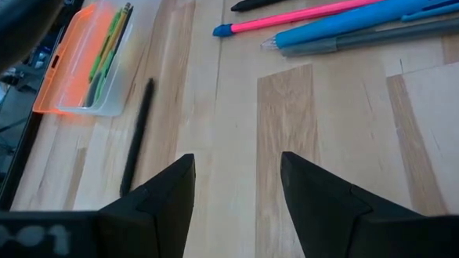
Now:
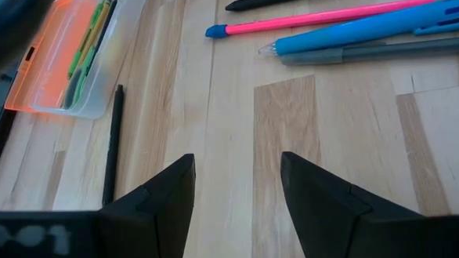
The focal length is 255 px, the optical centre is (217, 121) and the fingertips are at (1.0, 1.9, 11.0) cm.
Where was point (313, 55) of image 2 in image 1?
[310, 45]
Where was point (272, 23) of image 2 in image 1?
[273, 20]
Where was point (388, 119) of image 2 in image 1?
[379, 99]
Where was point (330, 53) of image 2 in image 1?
[326, 43]
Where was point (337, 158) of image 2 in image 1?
[333, 137]
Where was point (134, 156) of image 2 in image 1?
[149, 150]
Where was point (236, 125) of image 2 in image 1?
[241, 115]
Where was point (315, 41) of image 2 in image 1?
[311, 33]
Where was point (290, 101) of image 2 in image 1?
[290, 89]
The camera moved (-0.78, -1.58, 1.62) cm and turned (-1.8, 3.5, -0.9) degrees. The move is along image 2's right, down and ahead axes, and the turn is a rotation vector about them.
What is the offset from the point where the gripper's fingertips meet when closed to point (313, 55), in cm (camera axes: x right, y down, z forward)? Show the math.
Same point in image 1: (310, 45)
Lens distortion: small
Without the rotation = (310, 45) rotated by (1.8, -3.5, 0.9) degrees = (295, 39)
Parallax in x = 295 - 313 = -18 px
Pixels from centre = 295 - 217 = 78 px
Depth = (focal length × move right - pixels from centre × move ahead) / parallax = (255 × (-0.78) - 78 × 1.62) / (-18) = (-198.9 - 126.36) / (-18) = -325.26 / (-18) = 18.1 cm
Right of the camera = (x - centre x) × depth / focal length = (313 - 217) × 18.1 / 255 = 6.8 cm
Down from the camera = (y - centre y) × depth / focal length = (55 - 121) × 18.1 / 255 = -4.7 cm
Offset = (right, down, depth) - fingertips = (6.8, -4.7, 18.1) - (1.0, 1.9, 11.0) = (5.8, -6.6, 7.1) cm
Between the fingers? no
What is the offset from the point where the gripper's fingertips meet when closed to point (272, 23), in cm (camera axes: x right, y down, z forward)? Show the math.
Same point in image 1: (273, 20)
Lens distortion: small
Without the rotation = (273, 20) rotated by (1.8, -3.5, 0.9) degrees = (259, 13)
Parallax in x = 259 - 272 = -13 px
Pixels from centre = 259 - 217 = 42 px
Depth = (focal length × move right - pixels from centre × move ahead) / parallax = (255 × (-0.78) - 42 × 1.62) / (-13) = (-198.9 - 68.04) / (-13) = -266.94 / (-13) = 20.5 cm
Right of the camera = (x - centre x) × depth / focal length = (272 - 217) × 20.5 / 255 = 4.4 cm
Down from the camera = (y - centre y) × depth / focal length = (23 - 121) × 20.5 / 255 = -7.9 cm
Offset = (right, down, depth) - fingertips = (4.4, -7.9, 20.5) - (1.0, 1.9, 11.0) = (3.4, -9.8, 9.5) cm
Between the fingers? no
